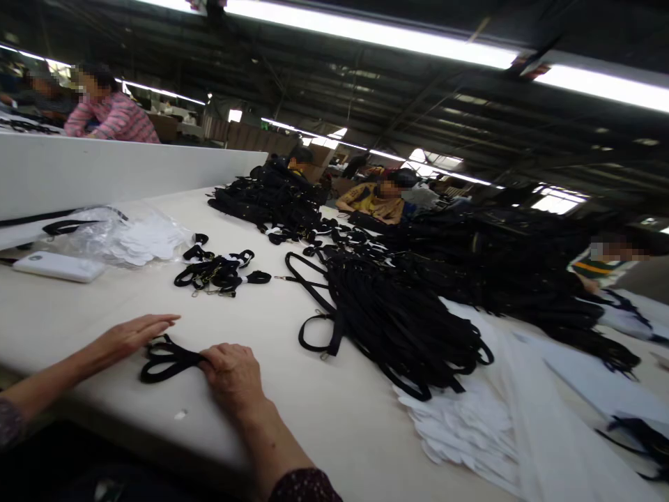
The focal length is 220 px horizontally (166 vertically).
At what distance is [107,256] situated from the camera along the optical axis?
41.7cm

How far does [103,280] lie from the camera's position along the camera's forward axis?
0.381 m

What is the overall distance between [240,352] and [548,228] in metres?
1.235

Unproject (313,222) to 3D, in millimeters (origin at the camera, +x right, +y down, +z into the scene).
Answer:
(-110, -193, 1169)

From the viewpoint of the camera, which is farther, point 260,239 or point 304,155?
point 304,155

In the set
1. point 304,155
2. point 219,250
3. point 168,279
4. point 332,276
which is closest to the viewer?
point 168,279

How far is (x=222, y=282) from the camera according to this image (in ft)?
1.825

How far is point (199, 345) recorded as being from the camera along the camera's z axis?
38.5cm

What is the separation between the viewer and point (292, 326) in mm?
544

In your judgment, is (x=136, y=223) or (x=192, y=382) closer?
(x=192, y=382)

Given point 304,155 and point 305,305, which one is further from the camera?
point 304,155

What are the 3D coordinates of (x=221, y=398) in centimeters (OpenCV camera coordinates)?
(-16.7, 29.8, 30.5)

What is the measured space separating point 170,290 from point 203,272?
0.334 ft

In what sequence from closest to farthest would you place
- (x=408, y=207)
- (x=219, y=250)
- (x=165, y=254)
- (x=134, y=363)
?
1. (x=134, y=363)
2. (x=165, y=254)
3. (x=219, y=250)
4. (x=408, y=207)

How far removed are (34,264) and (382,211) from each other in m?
1.977

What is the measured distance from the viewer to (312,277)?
2.527 feet

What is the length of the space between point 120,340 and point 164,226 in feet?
1.625

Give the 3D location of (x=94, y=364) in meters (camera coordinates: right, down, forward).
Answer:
(-0.311, 0.205, 0.218)

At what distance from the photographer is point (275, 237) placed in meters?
0.953

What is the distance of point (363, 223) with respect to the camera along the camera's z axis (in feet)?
5.507

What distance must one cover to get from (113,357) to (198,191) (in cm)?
116.9

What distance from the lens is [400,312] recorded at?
664 millimetres

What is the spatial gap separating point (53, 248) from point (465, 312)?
132.0 cm
